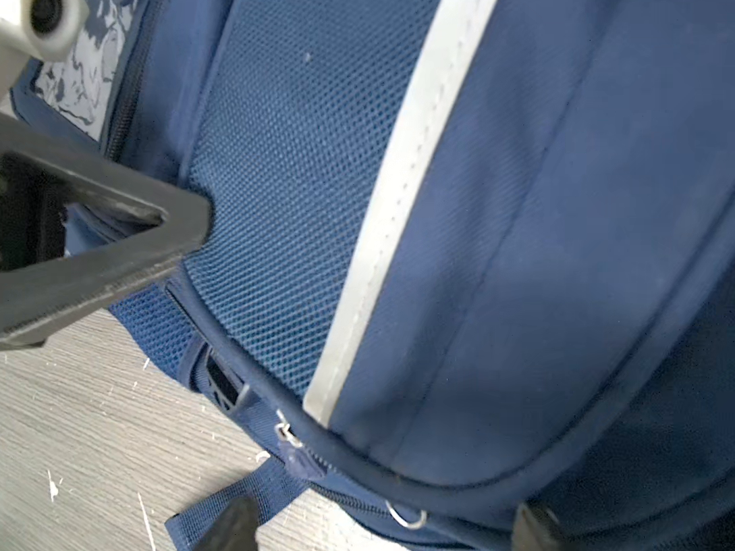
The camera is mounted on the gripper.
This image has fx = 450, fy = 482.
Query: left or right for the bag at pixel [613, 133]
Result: right
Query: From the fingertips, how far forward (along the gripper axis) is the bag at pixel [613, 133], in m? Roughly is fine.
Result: 0.02
